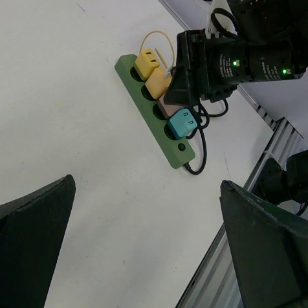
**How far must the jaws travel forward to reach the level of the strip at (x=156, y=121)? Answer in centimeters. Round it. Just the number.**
28

